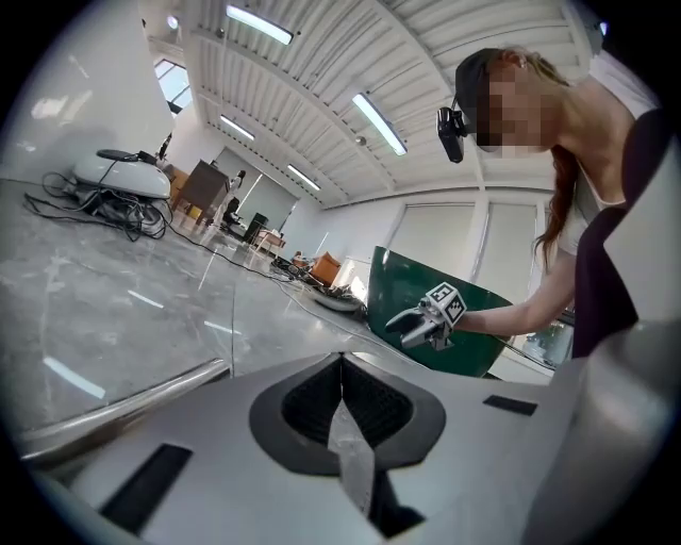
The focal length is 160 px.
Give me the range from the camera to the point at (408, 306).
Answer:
Somewhere near 98 centimeters.
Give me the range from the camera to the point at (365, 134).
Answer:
Somewhere near 248 centimeters.
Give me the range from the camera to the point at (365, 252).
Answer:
Somewhere near 362 centimeters.
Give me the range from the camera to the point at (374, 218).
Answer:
Somewhere near 390 centimeters.
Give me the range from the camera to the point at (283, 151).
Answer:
Somewhere near 386 centimeters.
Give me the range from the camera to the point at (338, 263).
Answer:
Somewhere near 373 centimeters.
